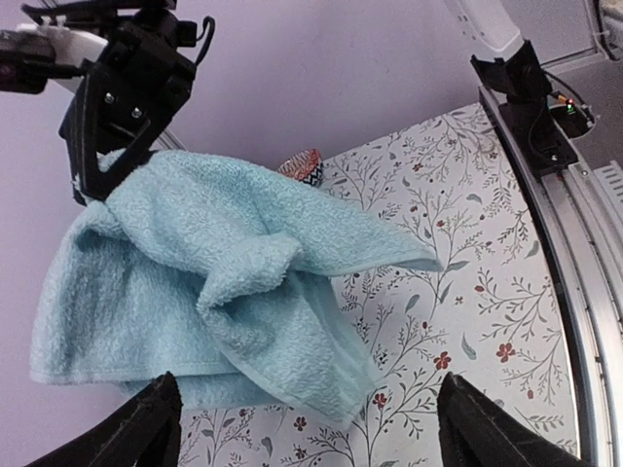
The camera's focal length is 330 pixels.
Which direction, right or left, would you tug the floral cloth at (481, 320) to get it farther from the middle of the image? right
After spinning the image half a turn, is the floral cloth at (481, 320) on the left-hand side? yes
